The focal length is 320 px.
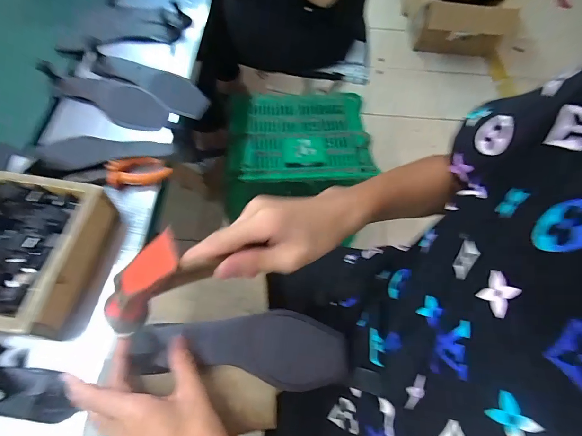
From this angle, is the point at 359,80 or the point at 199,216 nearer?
the point at 359,80

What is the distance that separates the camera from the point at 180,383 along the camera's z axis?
29.7cm

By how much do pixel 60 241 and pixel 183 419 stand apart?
25.6cm

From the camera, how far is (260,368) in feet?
1.15

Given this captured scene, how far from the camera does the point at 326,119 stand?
0.88m

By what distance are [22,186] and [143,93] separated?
248 mm

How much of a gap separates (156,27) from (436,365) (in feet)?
2.49

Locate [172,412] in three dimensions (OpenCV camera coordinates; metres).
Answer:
(-0.102, 0.168, 0.274)

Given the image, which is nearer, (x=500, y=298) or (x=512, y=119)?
(x=500, y=298)

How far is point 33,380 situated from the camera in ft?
1.10

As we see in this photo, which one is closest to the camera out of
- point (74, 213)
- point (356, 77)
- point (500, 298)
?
point (500, 298)

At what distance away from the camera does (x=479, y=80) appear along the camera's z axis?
6.326 ft

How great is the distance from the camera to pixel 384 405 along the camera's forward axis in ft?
1.08

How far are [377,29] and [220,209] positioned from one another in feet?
5.52

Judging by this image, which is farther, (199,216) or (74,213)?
(199,216)

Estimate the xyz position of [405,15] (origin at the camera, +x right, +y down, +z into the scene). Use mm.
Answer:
(740, -1312, 2053)

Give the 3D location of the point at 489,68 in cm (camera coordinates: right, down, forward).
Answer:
(123.6, -92.9, 197.5)

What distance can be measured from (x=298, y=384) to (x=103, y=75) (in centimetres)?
61.0

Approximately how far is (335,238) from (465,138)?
19.8 centimetres

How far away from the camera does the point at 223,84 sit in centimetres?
124.0

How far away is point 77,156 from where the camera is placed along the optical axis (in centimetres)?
49.9

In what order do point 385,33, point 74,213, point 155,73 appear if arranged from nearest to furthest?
point 74,213 < point 155,73 < point 385,33

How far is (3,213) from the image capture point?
395mm
